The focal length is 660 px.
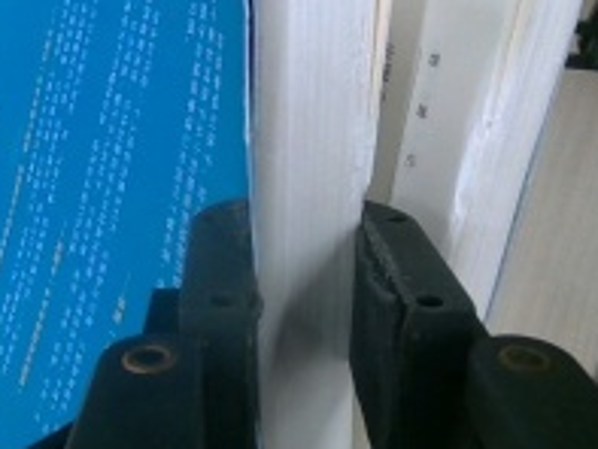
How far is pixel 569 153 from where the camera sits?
307mm

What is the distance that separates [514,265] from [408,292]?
23.3cm

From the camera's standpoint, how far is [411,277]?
0.090 metres

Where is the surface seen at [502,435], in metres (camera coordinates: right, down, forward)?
(0.020, 0.021, 0.067)

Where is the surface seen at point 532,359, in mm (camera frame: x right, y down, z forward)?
(26, 15, 76)

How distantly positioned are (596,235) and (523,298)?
43 millimetres

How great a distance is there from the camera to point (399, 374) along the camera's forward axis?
0.082m

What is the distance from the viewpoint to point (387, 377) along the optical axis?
85 mm

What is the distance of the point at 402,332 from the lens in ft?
0.269

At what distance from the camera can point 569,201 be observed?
30.6 cm

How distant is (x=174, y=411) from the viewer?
0.064 m

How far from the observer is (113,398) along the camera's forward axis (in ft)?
0.215

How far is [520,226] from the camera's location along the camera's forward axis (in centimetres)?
30.4

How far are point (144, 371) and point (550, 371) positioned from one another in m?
0.044

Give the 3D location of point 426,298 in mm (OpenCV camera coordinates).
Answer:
(16, 9, 85)
